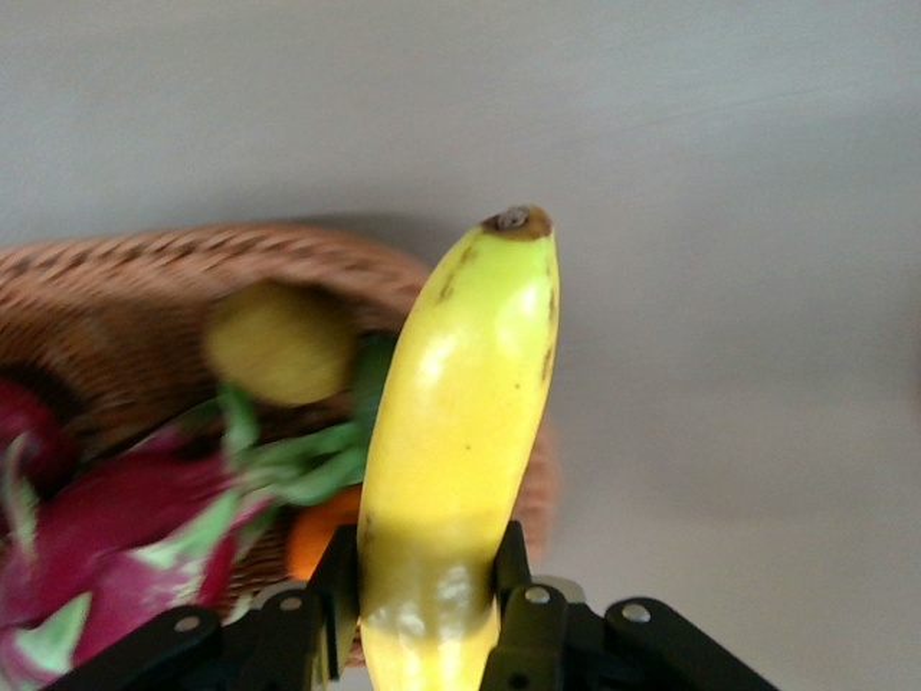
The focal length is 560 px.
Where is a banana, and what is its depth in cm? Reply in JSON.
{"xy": [471, 367], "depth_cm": 11.9}
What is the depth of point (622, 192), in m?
0.28
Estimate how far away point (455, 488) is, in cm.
12.8
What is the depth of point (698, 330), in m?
0.30
